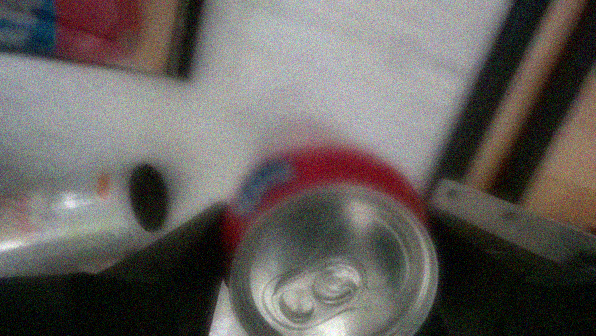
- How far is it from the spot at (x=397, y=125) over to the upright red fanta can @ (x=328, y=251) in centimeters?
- 20.1 cm
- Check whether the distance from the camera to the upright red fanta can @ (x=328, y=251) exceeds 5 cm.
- yes
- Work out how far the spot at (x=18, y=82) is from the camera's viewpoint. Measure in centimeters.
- 24.0 cm
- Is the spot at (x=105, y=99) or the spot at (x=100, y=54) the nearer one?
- the spot at (x=100, y=54)
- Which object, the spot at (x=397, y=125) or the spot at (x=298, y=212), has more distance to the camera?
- the spot at (x=397, y=125)
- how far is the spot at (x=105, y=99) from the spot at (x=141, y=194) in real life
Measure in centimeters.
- 8.9 cm
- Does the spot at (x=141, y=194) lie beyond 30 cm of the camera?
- no
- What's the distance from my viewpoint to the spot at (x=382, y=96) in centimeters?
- 24.8 cm
